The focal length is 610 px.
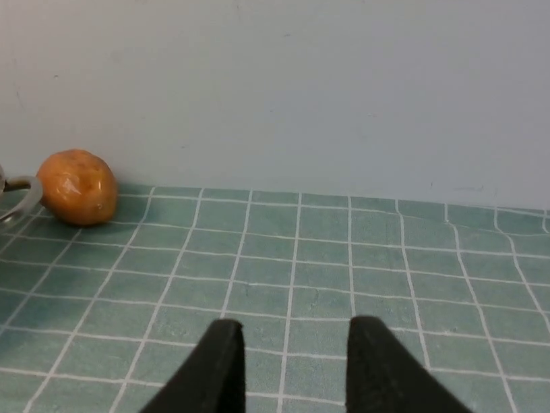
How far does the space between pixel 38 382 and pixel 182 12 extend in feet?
1.065

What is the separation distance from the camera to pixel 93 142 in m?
0.596

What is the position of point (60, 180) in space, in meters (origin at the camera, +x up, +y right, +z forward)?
(0.022, -0.180, 0.516)

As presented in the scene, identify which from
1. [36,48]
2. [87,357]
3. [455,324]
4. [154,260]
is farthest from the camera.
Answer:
[36,48]

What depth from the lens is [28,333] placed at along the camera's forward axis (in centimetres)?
41.1

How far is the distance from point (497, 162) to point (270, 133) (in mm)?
214

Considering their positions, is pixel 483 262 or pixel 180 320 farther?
pixel 483 262

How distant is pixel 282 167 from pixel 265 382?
0.856 feet

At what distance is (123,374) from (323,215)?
249 mm

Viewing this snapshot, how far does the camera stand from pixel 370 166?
58.5cm

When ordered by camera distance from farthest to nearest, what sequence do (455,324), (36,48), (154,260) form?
(36,48) → (154,260) → (455,324)

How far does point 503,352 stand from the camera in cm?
40.9

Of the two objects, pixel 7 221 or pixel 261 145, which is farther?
pixel 261 145

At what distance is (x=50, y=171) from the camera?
1.722 feet

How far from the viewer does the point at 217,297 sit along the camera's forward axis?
44.9cm

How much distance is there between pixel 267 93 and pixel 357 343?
47.1 centimetres

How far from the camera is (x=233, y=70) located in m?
0.552

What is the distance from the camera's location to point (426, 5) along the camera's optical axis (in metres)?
0.513

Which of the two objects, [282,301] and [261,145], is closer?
[282,301]

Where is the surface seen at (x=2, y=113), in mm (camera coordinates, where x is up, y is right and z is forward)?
(89, -261, 588)

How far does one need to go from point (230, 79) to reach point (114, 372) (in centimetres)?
28.7

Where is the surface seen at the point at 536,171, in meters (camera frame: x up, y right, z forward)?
(0.032, 0.245, 0.572)

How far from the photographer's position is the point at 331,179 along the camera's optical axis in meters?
0.594
